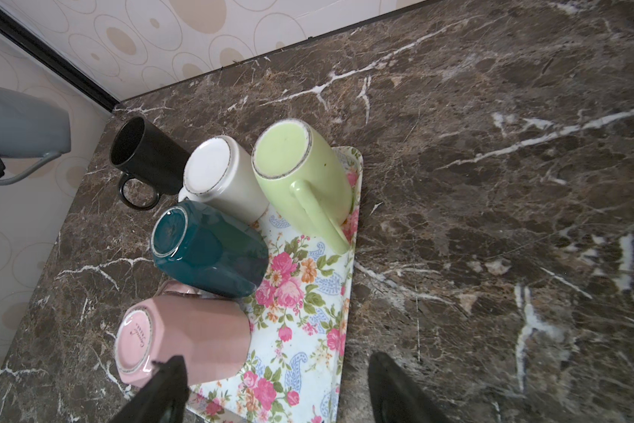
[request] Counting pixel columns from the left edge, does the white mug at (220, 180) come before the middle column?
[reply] yes
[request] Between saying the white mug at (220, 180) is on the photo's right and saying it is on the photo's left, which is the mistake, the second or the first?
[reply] the first
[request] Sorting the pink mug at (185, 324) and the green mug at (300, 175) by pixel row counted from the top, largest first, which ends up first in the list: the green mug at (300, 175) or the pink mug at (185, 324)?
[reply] the pink mug
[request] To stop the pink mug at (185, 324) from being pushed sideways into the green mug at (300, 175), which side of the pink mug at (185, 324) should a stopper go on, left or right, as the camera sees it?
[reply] right
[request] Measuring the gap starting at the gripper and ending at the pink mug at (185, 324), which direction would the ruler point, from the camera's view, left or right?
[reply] left
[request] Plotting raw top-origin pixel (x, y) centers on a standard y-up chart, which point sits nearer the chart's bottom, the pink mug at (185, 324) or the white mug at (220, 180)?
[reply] the white mug
